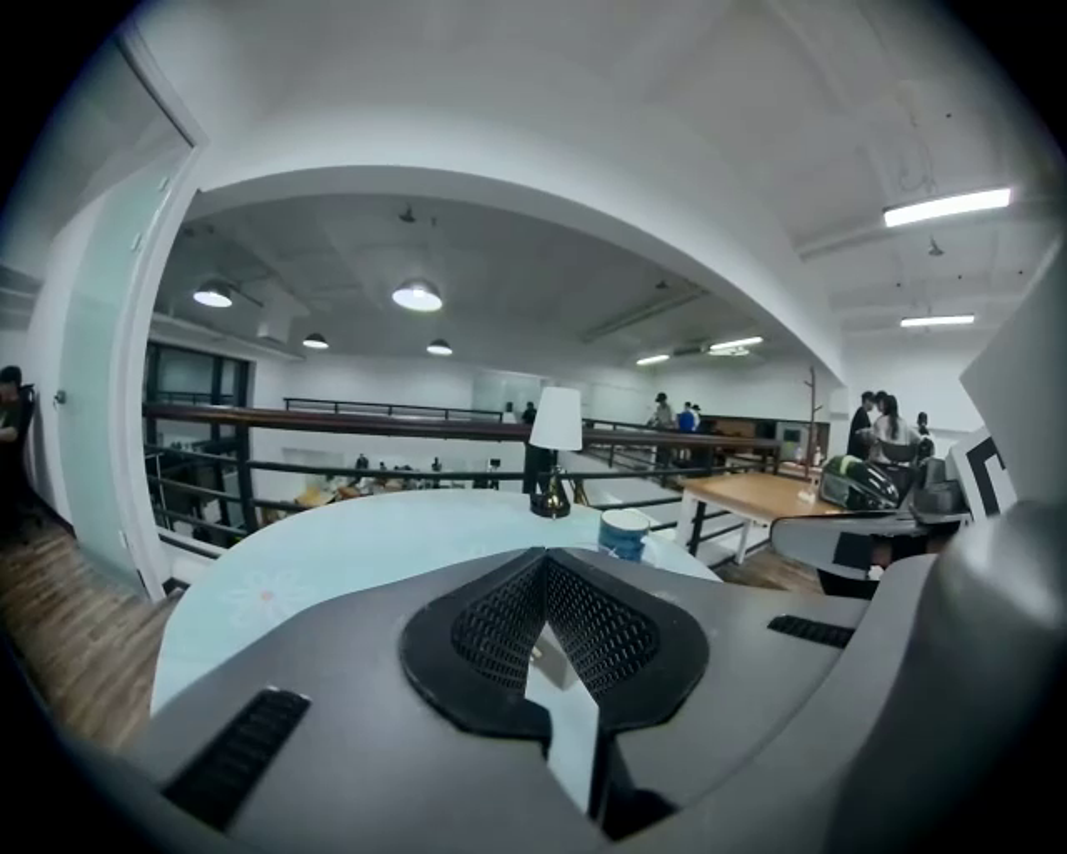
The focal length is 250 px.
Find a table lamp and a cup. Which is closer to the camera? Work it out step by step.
Table lamp: at (556, 442), depth ≈ 68.2 cm
Cup: at (624, 536), depth ≈ 32.0 cm
Depths: 32.0 < 68.2
Closer to the camera: cup
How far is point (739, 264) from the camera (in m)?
1.488
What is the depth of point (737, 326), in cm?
405.1
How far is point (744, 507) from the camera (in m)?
0.888
